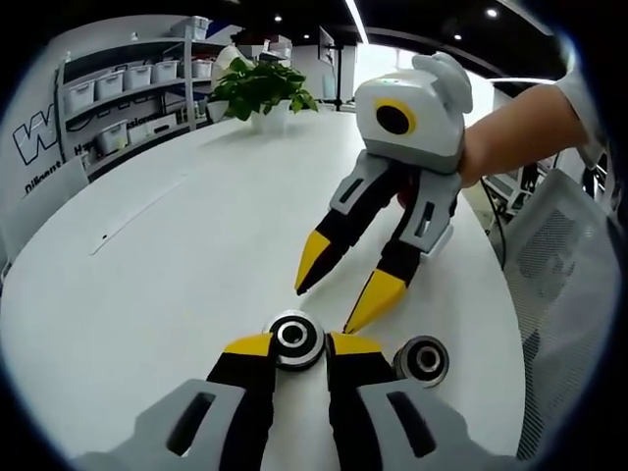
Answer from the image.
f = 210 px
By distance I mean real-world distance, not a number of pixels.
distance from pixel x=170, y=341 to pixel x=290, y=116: 1.25 m
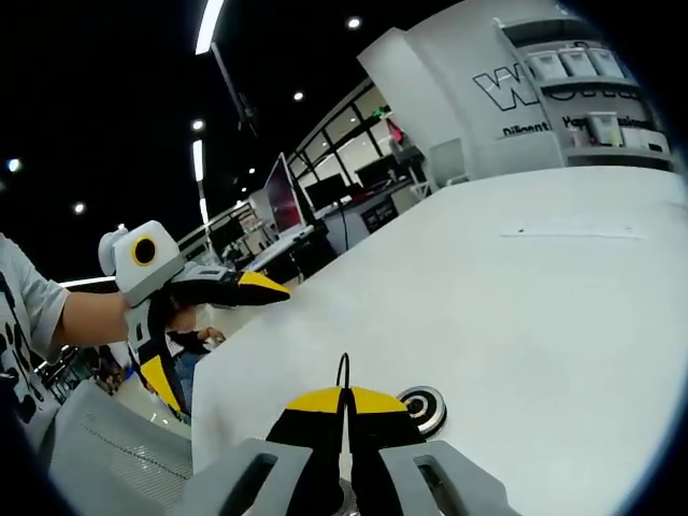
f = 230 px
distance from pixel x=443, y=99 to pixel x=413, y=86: 0.34 m
